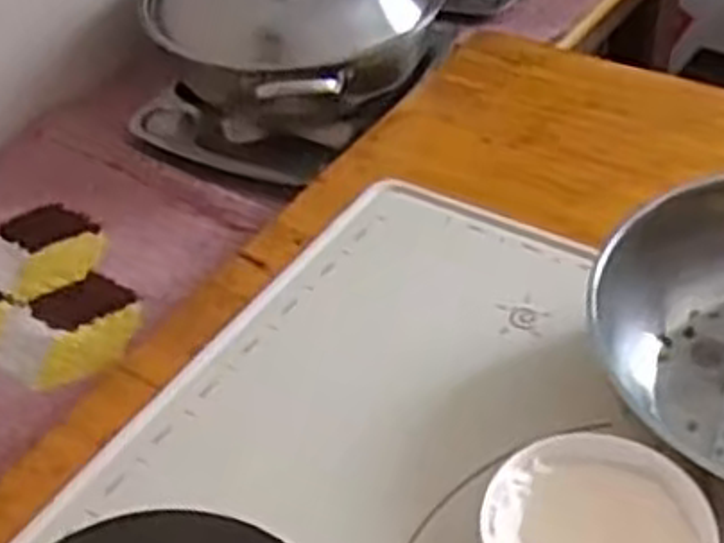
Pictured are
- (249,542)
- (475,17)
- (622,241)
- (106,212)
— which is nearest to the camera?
(249,542)

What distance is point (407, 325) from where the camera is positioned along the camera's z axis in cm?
85.7

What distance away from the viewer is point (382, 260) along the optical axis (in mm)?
911

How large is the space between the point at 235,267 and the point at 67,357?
0.556 ft

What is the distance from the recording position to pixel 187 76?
123.3cm

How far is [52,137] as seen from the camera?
1173 millimetres

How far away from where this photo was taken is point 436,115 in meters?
1.060

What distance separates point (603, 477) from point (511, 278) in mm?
244

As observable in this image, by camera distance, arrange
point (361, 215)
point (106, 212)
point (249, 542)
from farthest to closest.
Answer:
point (106, 212), point (361, 215), point (249, 542)

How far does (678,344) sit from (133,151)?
1.933 ft

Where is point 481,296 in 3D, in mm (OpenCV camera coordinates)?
(92, 19, 873)

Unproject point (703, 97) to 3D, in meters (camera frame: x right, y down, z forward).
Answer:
(0.317, -0.162, 1.056)

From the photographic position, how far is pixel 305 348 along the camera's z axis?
0.843 meters

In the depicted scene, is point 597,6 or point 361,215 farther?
point 597,6

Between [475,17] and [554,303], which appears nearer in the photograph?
[554,303]

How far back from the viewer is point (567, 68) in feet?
3.689

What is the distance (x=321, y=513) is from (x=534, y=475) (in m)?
0.144

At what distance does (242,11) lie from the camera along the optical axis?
3.718 feet

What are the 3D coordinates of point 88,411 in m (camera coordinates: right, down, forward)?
(-0.193, 0.098, 0.796)

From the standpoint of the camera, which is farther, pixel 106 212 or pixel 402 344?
pixel 106 212

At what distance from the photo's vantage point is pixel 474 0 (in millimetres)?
1314

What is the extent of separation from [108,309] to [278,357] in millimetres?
229

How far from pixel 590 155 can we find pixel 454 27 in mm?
344
